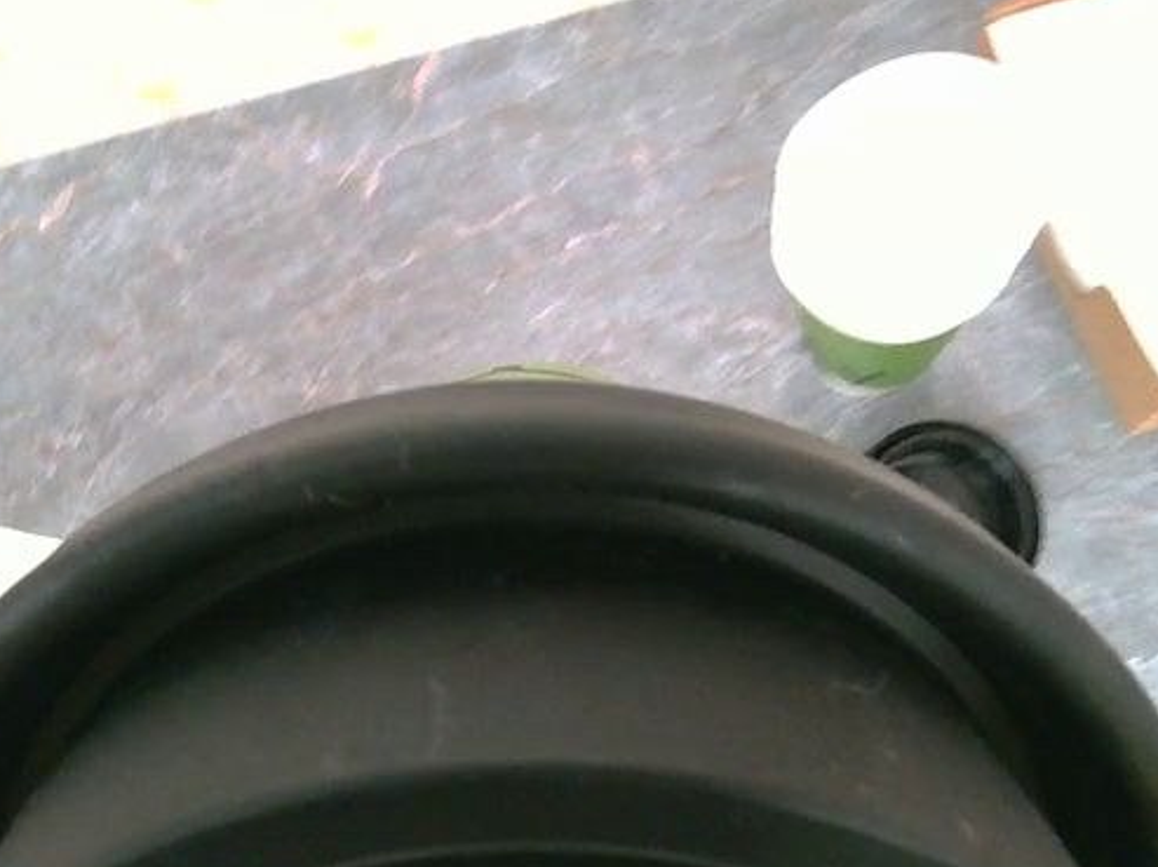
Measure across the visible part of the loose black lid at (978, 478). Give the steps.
Physical size ≈ 7.3 cm
Opposite edges: (904, 428), (1038, 519)
Size in the image = √((1038 − 904)² + (519 − 428)²) = 162 px
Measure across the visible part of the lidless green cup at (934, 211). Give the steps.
Physical size ≈ 8.8 cm
Opposite edges: (770, 255), (1026, 187)
Size in the image = √((1026 − 770)² + (255 − 187)²) = 265 px
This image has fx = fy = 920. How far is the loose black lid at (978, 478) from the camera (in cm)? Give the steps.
Distance = focal length × physical size / size in the image = 920 × 7.3 / 162 = 41.5 cm
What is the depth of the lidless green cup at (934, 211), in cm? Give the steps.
Distance = focal length × physical size / size in the image = 920 × 8.8 / 265 = 30.6 cm
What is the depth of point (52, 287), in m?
0.615
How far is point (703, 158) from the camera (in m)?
0.513
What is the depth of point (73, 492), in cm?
58.1
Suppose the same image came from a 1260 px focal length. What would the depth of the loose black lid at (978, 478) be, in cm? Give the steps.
Distance = focal length × physical size / size in the image = 1260 × 7.3 / 162 = 56.8 cm
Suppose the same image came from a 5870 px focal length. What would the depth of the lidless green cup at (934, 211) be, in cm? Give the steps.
Distance = focal length × physical size / size in the image = 5870 × 8.8 / 265 = 194.9 cm
